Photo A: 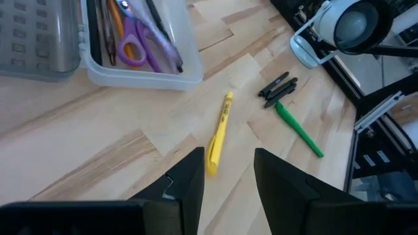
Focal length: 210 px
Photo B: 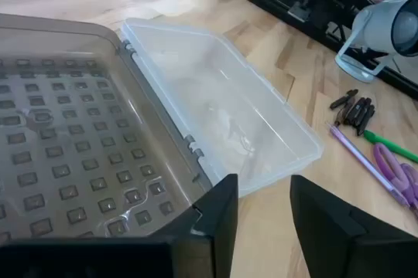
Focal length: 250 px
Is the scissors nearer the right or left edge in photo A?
Left
